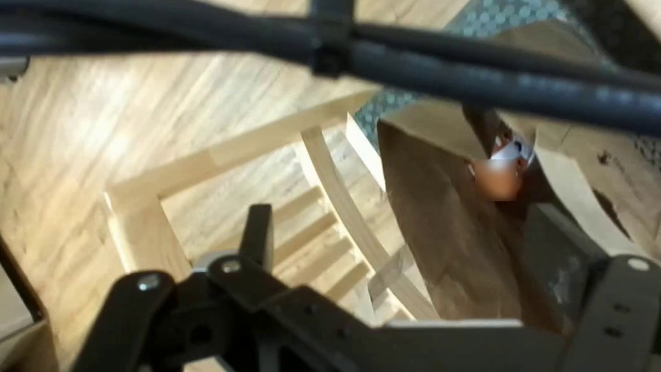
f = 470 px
How far is the wooden chair near (343, 202) from me, looking through this camera? In mm, please. No need to be exact. Tell me briefly.
Looks like 700 millimeters.
